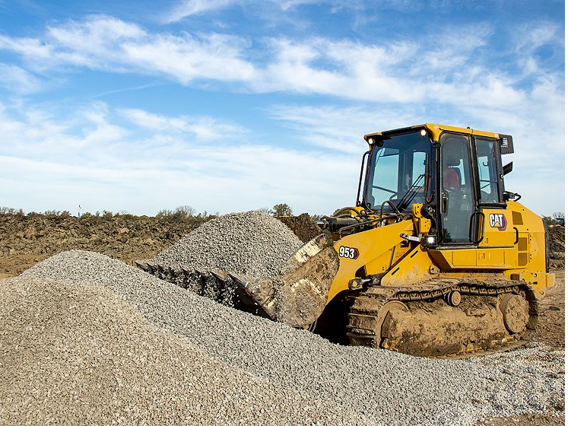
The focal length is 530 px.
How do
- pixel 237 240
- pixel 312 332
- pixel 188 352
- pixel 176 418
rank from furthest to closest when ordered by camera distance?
pixel 237 240 > pixel 312 332 > pixel 188 352 > pixel 176 418

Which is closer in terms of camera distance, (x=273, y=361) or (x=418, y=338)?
(x=273, y=361)

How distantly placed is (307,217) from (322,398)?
4.65m

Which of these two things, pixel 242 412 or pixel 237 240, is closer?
pixel 242 412

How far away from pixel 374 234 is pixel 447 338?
1737mm

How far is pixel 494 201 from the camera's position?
8.14 m

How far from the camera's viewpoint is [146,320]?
226 inches

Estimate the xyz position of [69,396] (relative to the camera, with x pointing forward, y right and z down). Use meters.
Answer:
(4.53, -1.84, 1.58)

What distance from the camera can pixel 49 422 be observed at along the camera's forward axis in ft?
14.1

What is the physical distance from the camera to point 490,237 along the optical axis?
26.1 ft

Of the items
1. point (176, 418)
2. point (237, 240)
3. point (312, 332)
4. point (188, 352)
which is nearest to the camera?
point (176, 418)

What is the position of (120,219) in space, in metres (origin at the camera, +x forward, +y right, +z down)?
(18.71, -5.79, 0.23)

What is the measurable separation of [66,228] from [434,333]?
14045mm

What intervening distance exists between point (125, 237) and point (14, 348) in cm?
1266

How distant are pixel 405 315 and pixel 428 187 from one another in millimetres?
1837

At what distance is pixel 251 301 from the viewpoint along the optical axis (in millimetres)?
6482

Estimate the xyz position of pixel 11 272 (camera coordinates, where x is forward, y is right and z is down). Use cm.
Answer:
(1343, -695, 152)

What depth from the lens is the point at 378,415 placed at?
16.1ft

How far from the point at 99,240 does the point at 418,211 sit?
12.7 meters

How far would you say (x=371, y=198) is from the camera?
817cm

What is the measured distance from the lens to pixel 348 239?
6.67 meters

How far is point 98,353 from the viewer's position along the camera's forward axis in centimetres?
498

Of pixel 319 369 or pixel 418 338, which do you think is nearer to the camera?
pixel 319 369
